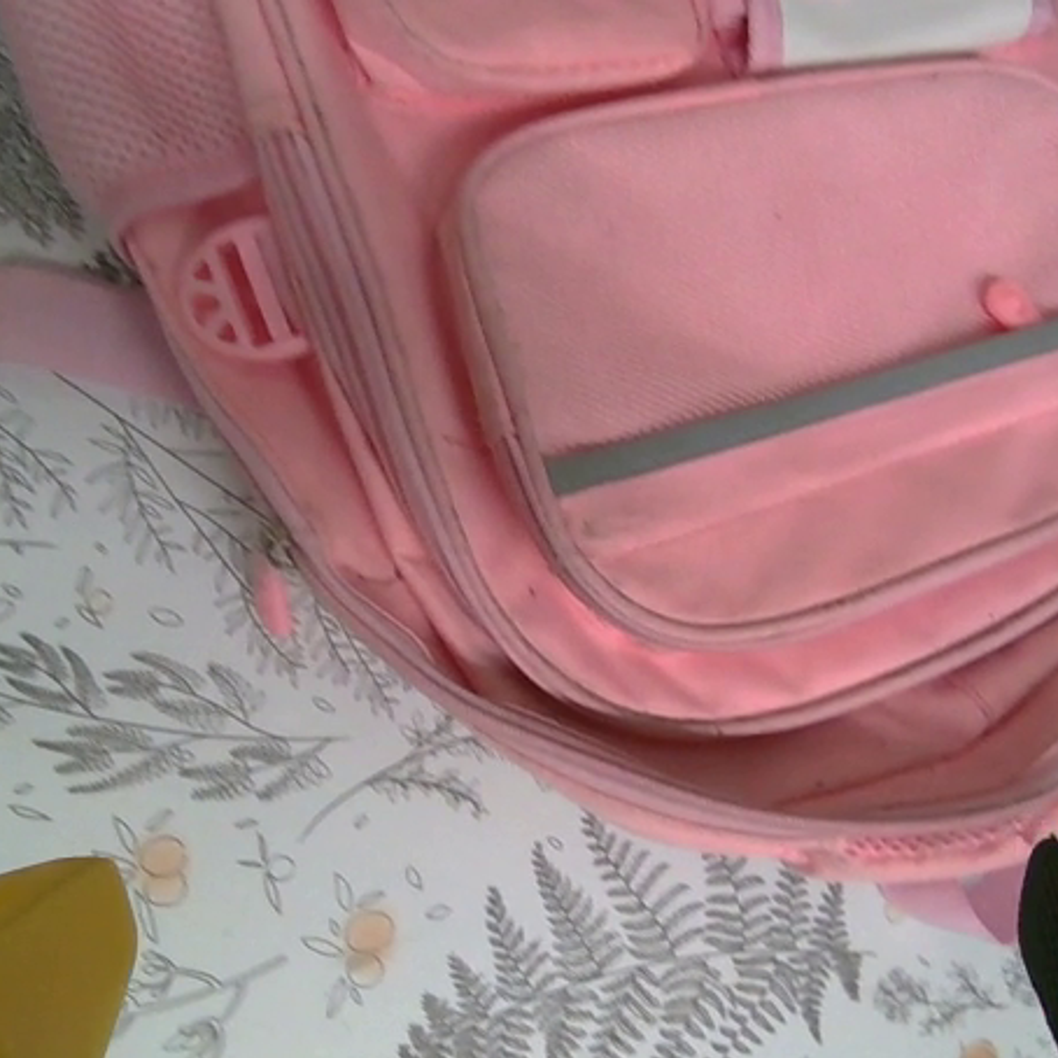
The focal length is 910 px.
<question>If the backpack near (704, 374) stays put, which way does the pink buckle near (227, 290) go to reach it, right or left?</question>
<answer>right</answer>
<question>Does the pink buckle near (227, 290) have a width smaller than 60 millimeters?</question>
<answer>yes</answer>
